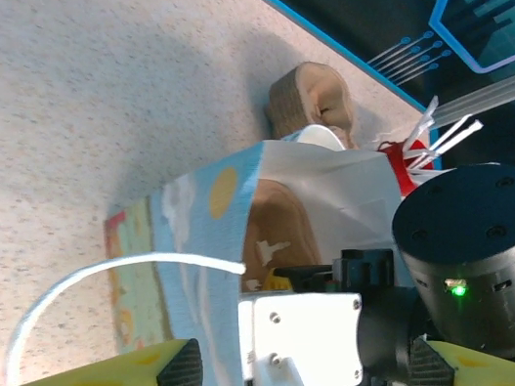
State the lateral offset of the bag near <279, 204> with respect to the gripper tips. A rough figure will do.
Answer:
Close to 1 inch to the left.
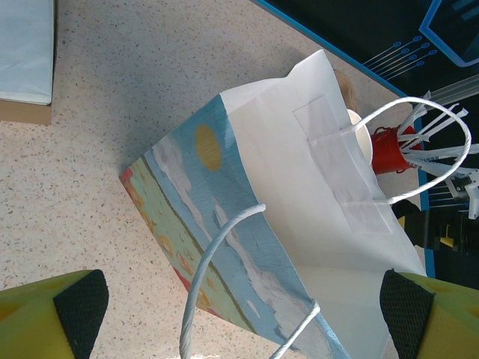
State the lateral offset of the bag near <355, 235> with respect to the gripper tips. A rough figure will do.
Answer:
Close to 4 inches to the right.
